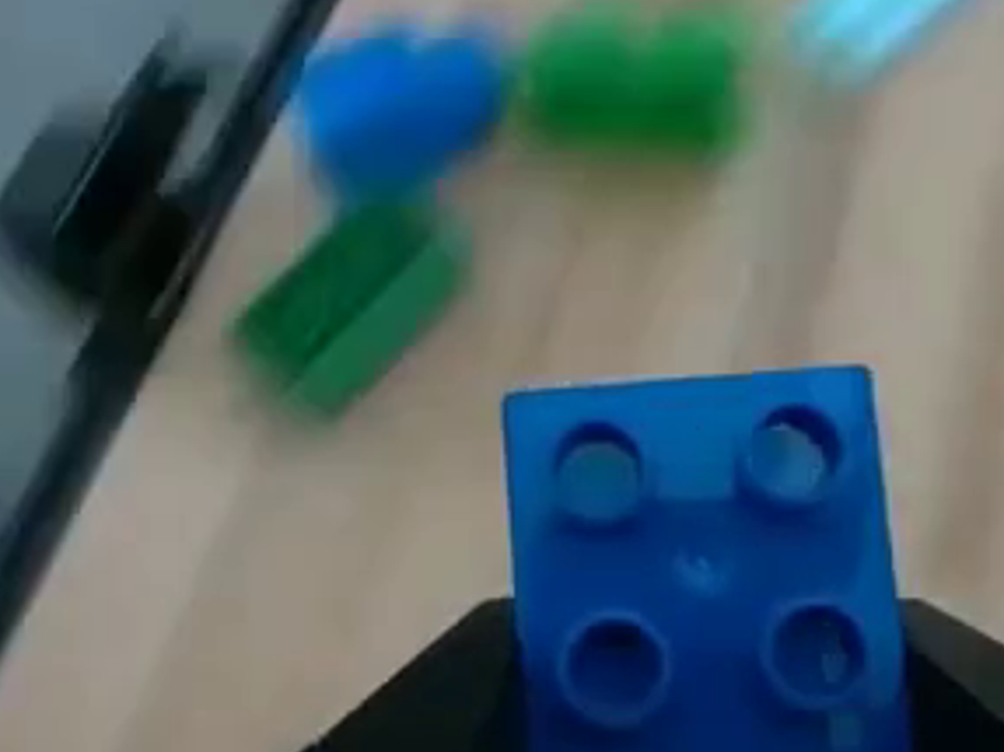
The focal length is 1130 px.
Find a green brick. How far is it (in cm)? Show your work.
Location: (330, 323)
Endpoints: (274, 381), (437, 218)
Size in the image = √((437 - 274)² + (381 - 218)²) = 231 px
True size ≈ 6.1 cm
Depth = focal length · true size / size in the image = 1130 · 6.1 / 231 = 29.8 cm
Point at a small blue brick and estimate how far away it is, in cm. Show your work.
Location: (697, 498)
Endpoints: (523, 660), (899, 631)
Size in the image = √((899 - 523)² + (660 - 631)²) = 377 px
True size ≈ 3.1 cm
Depth = focal length · true size / size in the image = 1130 · 3.1 / 377 = 9.3 cm
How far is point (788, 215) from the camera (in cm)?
30.7
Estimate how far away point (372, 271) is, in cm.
29.9
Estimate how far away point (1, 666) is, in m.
0.288
